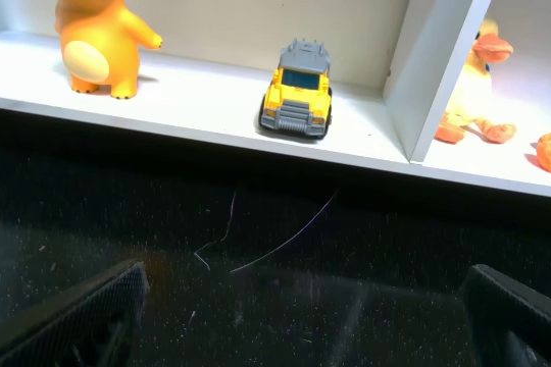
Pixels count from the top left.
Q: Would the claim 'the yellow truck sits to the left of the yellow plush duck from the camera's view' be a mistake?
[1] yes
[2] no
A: [2]
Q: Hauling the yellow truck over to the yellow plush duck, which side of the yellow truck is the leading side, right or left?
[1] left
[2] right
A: [2]
